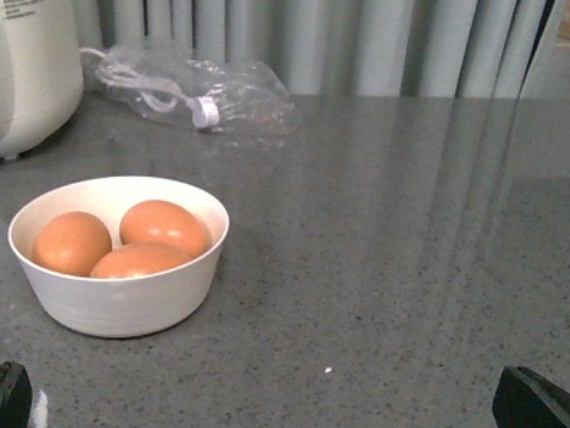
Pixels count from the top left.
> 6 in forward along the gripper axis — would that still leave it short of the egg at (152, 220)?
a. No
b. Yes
b
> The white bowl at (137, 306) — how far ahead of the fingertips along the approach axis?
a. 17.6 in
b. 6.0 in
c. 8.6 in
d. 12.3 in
b
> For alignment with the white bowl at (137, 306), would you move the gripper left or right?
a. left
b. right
a
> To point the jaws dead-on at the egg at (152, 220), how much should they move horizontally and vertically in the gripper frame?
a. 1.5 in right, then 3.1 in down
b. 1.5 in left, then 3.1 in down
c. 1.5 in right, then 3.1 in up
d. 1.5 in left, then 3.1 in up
b
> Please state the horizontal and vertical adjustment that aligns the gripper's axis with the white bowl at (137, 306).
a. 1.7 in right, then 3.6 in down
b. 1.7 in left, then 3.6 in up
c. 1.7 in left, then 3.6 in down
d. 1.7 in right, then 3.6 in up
c
